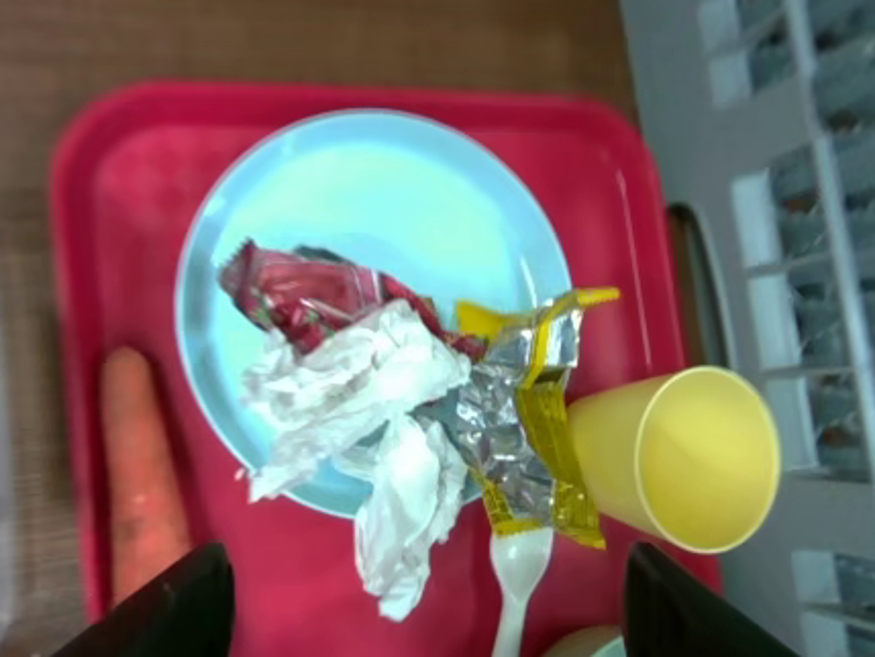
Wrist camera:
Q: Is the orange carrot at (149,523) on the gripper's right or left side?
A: left
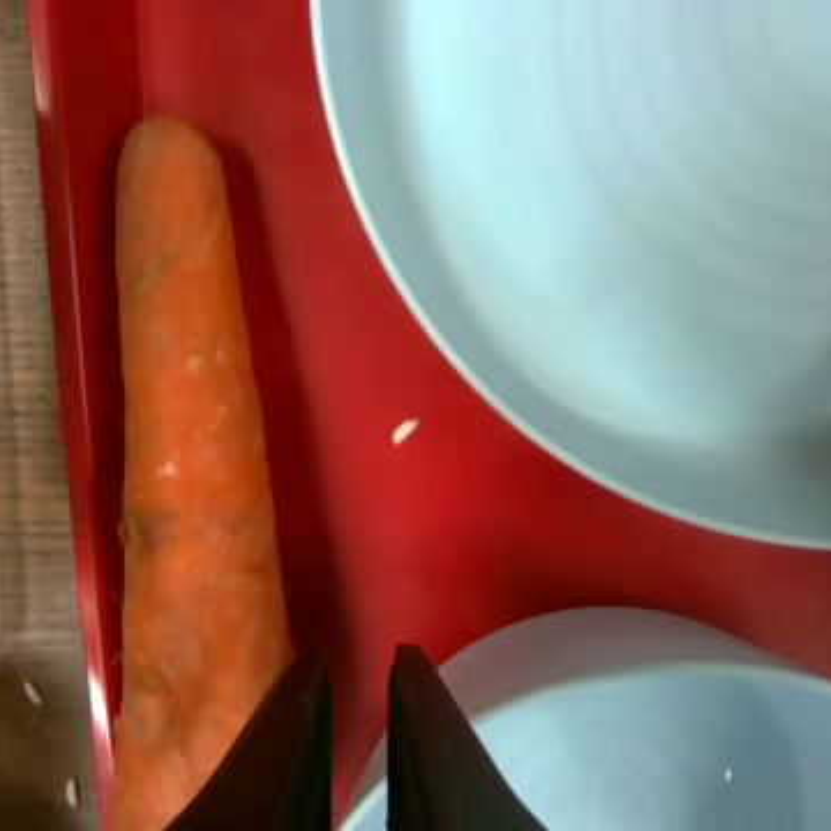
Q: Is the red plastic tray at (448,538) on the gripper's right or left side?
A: right
